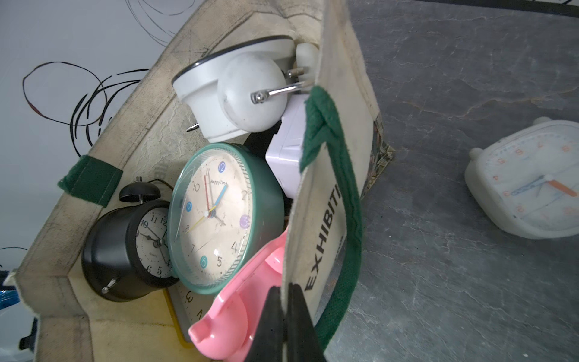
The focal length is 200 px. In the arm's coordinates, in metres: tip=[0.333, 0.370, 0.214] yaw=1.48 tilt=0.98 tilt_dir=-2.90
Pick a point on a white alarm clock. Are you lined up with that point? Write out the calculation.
White alarm clock: at (521, 176)
Where the gripper would land if it went straight down: (352, 288)
Error right in the picture ≈ 0.175 m
Error up in the picture ≈ 0.092 m
Picture right, in the arm's axes = (cos(yaw), sin(yaw)) = (cos(1.48), sin(1.48)) = (0.091, 0.996)
Picture up, in the arm's axes = (-sin(yaw), cos(yaw)) = (-0.996, 0.091)
Move = error right * picture right + error up * picture up = 0.175 * (0.091, 0.996) + 0.092 * (-0.996, 0.091) = (-0.076, 0.183) m
Target = tip + move = (0.333, 0.370) + (-0.076, 0.183) = (0.257, 0.553) m
Distance to move = sqrt((-0.076)^2 + 0.183^2) = 0.198 m
Lined up (within 0.02 m)? 0.198 >= 0.02, so no
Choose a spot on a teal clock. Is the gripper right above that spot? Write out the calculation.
Teal clock: at (226, 209)
Where the gripper would land if it went straight down: (352, 288)
Error right in the picture ≈ -0.068 m
Error up in the picture ≈ 0.057 m
Picture right, in the arm's axes = (cos(yaw), sin(yaw)) = (cos(1.48), sin(1.48)) = (0.091, 0.996)
Picture up, in the arm's axes = (-sin(yaw), cos(yaw)) = (-0.996, 0.091)
Move = error right * picture right + error up * picture up = -0.068 * (0.091, 0.996) + 0.057 * (-0.996, 0.091) = (-0.063, -0.063) m
Target = tip + move = (0.333, 0.370) + (-0.063, -0.063) = (0.270, 0.307) m
Distance to move = sqrt((-0.063)^2 + (-0.063)^2) = 0.089 m
Lined up (within 0.02 m)? 0.089 >= 0.02, so no
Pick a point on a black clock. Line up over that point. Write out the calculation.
Black clock: at (127, 268)
Where the gripper would land if it went straight down: (352, 288)
Error right in the picture ≈ -0.152 m
Error up in the picture ≈ 0.014 m
Picture right, in the arm's axes = (cos(yaw), sin(yaw)) = (cos(1.48), sin(1.48)) = (0.091, 0.996)
Picture up, in the arm's axes = (-sin(yaw), cos(yaw)) = (-0.996, 0.091)
Move = error right * picture right + error up * picture up = -0.152 * (0.091, 0.996) + 0.014 * (-0.996, 0.091) = (-0.028, -0.150) m
Target = tip + move = (0.333, 0.370) + (-0.028, -0.150) = (0.305, 0.220) m
Distance to move = sqrt((-0.028)^2 + (-0.150)^2) = 0.153 m
Lined up to begin with (within 0.02 m)? 0.153 >= 0.02, so no
